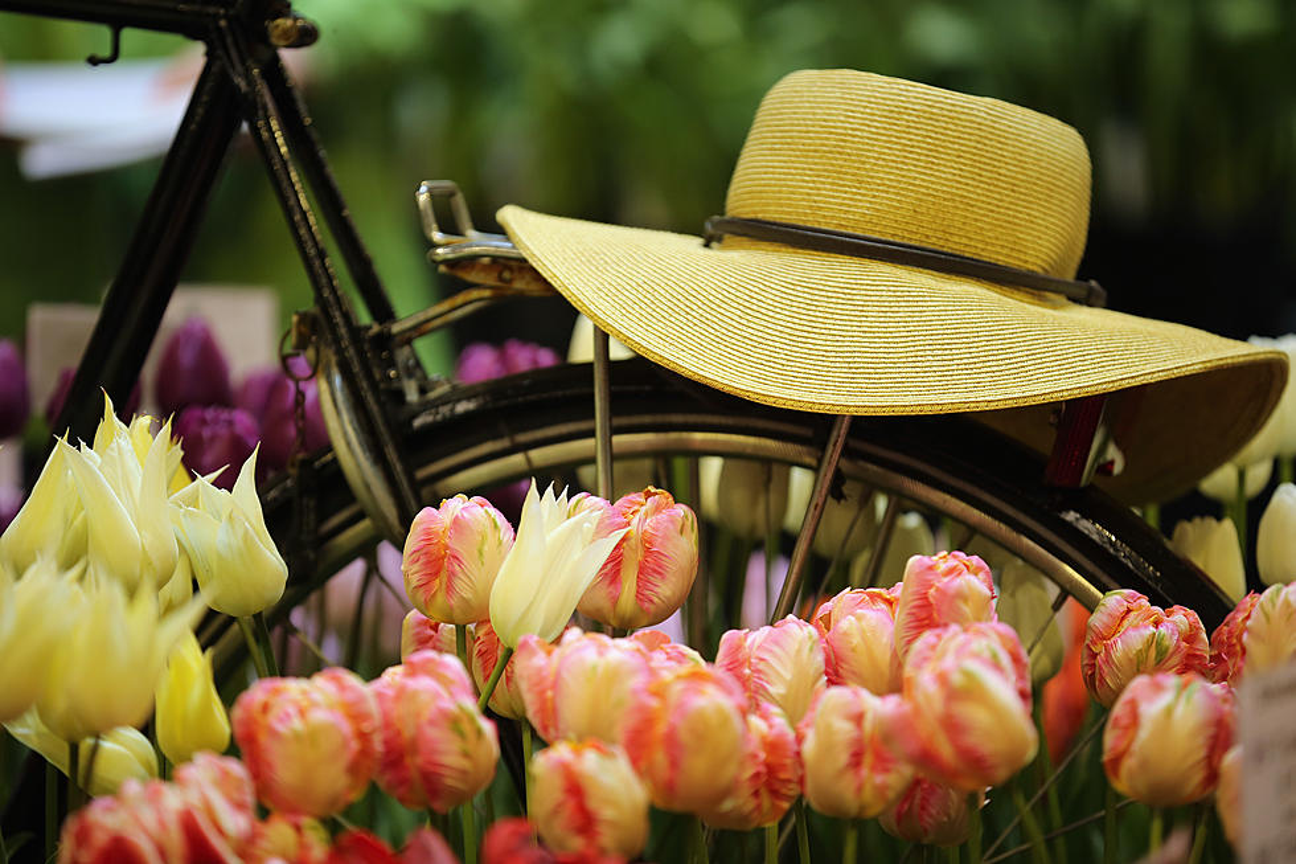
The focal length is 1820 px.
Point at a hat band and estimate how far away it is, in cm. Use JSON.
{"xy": [899, 256], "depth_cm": 99.6}
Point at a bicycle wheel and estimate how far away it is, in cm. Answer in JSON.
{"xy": [759, 432], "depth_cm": 100.3}
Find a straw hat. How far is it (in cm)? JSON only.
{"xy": [911, 282], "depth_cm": 96.7}
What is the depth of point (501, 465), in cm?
103.2
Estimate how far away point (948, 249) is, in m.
1.010
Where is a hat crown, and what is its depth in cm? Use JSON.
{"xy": [915, 168], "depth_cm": 100.4}
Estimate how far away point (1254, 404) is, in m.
1.056
